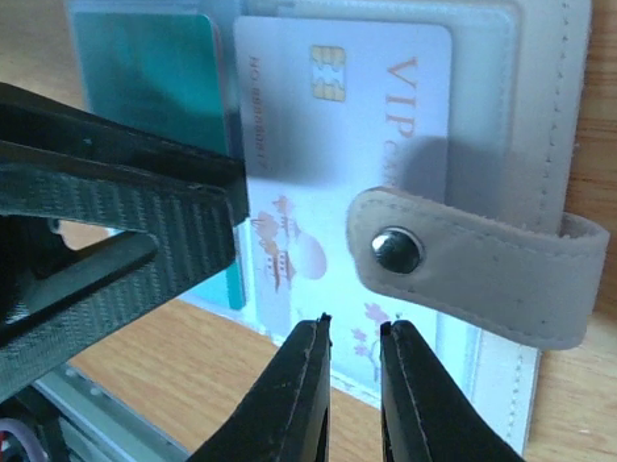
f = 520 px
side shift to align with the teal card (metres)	0.056 left
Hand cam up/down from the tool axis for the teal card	up
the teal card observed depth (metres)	0.139
